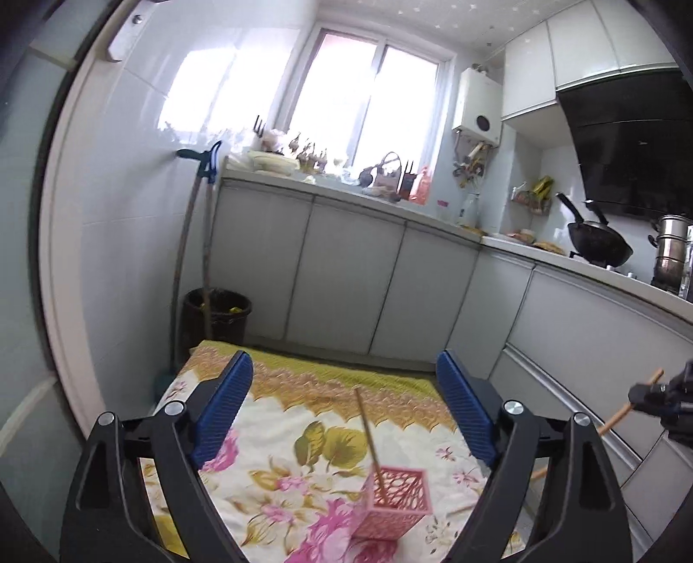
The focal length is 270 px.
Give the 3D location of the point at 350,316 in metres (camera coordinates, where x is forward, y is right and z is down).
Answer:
(1.190, 0.018, 0.149)

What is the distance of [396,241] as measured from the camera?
1.12m

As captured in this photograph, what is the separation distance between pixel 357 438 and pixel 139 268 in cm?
64.5

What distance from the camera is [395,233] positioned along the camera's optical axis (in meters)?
1.11

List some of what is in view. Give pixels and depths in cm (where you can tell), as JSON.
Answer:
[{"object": "black bin", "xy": [217, 316], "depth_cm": 79.4}, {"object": "floral cloth", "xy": [277, 455], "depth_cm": 35.4}, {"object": "steel pot", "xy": [671, 255]}, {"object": "pink lattice holder", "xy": [396, 503], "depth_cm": 23.0}, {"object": "wok", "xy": [600, 247]}]

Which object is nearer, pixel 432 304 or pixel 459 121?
pixel 432 304

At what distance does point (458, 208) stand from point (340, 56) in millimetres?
1426

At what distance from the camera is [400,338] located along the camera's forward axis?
1259mm

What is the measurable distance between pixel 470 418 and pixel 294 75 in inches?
80.61

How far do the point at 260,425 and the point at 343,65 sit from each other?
6.973ft

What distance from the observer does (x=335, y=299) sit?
3.798 ft

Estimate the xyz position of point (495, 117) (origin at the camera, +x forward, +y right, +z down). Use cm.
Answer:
(135.4, 101.5, -113.6)

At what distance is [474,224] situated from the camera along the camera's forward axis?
1.60 m

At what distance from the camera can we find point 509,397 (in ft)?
2.57

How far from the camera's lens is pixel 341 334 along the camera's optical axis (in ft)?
3.97

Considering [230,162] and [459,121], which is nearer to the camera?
[230,162]

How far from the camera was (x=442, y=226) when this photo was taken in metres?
1.12
